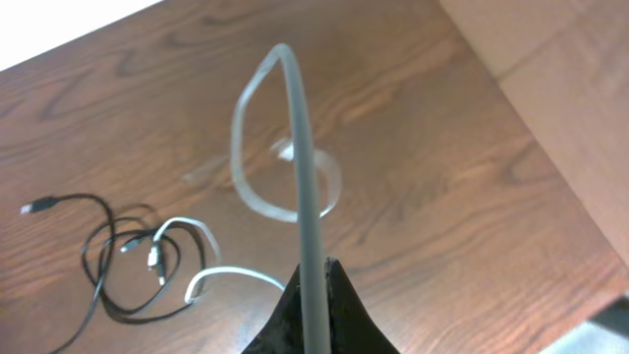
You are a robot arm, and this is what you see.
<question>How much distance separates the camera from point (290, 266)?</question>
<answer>482 mm</answer>
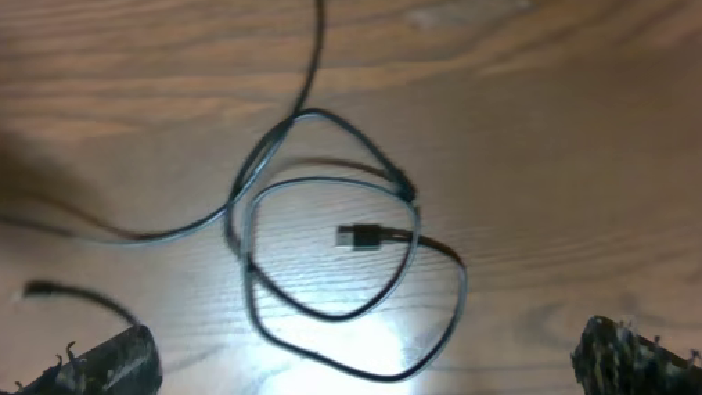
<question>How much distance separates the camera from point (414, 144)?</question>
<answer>328 mm</answer>
